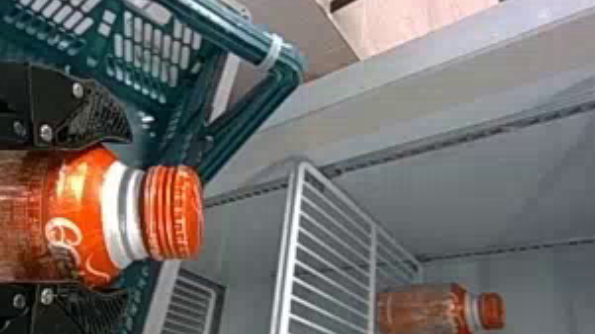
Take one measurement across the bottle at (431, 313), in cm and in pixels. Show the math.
Actual span ≈ 12.6 cm
Edge pixels: (378, 313), (503, 313)
Apparent span = 503 − 378 = 125 px
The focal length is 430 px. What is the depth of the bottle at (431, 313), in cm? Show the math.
Depth = focal length × actual span / apparent span = 430 × 12.6 / 125 = 43.3 cm
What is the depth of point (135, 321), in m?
0.26
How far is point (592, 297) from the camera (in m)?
0.53
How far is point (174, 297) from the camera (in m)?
0.83
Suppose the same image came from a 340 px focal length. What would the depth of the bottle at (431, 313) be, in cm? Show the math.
Depth = focal length × actual span / apparent span = 340 × 12.6 / 125 = 34.3 cm
